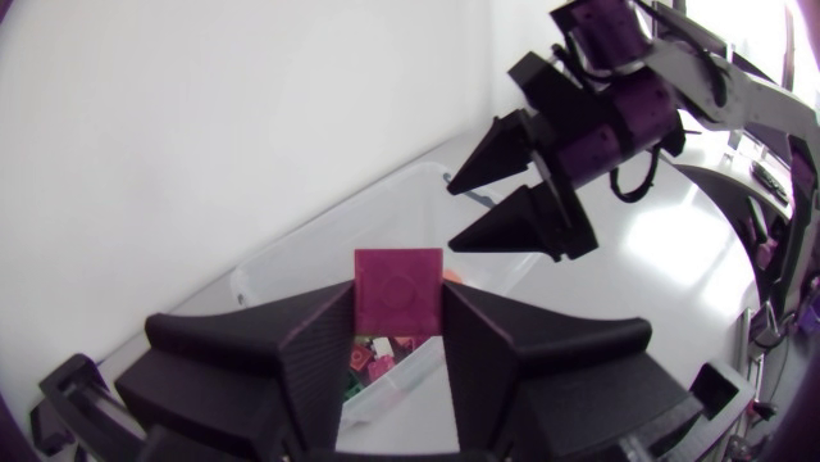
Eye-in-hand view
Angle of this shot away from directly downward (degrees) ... 47
